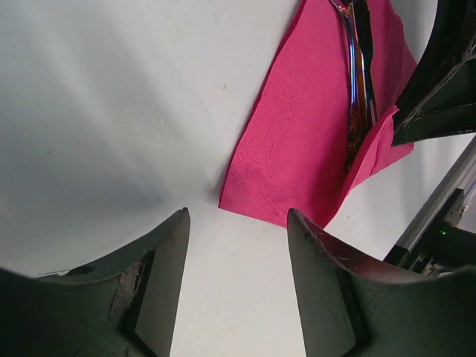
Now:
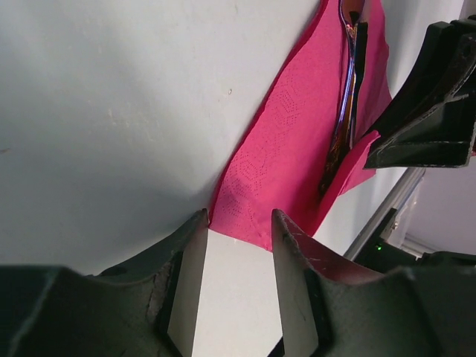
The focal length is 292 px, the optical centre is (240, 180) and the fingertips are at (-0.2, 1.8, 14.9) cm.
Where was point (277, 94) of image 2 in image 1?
[272, 83]
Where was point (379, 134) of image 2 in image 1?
[398, 108]
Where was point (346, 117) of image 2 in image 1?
[360, 94]
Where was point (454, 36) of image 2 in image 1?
out of view
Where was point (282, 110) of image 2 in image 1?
[282, 97]
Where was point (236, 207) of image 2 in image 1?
[246, 188]
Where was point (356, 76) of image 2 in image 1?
[363, 53]
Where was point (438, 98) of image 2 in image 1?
[456, 59]
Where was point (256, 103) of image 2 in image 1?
[253, 94]
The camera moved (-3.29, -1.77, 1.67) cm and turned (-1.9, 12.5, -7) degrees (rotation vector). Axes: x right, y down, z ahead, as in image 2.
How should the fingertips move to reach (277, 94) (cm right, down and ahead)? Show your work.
In image 1: (272, 83)
Lens distortion: small
With the camera's turn undone = (272, 83) rotated by (1.9, -12.5, 7) degrees = (221, 73)
Disparity in x = 221 - 277 = -56 px
Pixels from centre = 221 - 240 = -19 px
Depth = (focal length · move right - pixels from centre · move ahead) / disparity = (292 · (-3.29) - (-19) · 1.67) / (-56) = (-960.68 - (-31.73)) / (-56) = -928.95 / (-56) = 16.6 cm
Right of the camera = (x - centre x) · depth / focal length = (277 - 240) · 16.6 / 292 = 2.1 cm
Down from the camera = (y - centre y) · depth / focal length = (94 - 180) · 16.6 / 292 = -4.9 cm
Offset = (right, down, depth) - fingertips = (2.1, -4.9, 16.6) - (-0.2, 1.8, 14.9) = (2.3, -6.7, 1.7) cm
Between the fingers? no
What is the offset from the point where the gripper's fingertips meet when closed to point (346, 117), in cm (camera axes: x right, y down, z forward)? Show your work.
In image 1: (360, 94)
Lens distortion: small
With the camera's turn undone = (360, 94) rotated by (1.9, -12.5, 7) degrees = (301, 100)
Disparity in x = 301 - 346 = -45 px
Pixels from centre = 301 - 240 = 61 px
Depth = (focal length · move right - pixels from centre · move ahead) / disparity = (292 · (-3.29) - 61 · 1.67) / (-45) = (-960.68 - 101.87) / (-45) = -1062.55 / (-45) = 23.6 cm
Right of the camera = (x - centre x) · depth / focal length = (346 - 240) · 23.6 / 292 = 8.6 cm
Down from the camera = (y - centre y) · depth / focal length = (117 - 180) · 23.6 / 292 = -5.1 cm
Offset = (right, down, depth) - fingertips = (8.6, -5.1, 23.6) - (-0.2, 1.8, 14.9) = (8.8, -6.9, 8.7) cm
Between the fingers? no
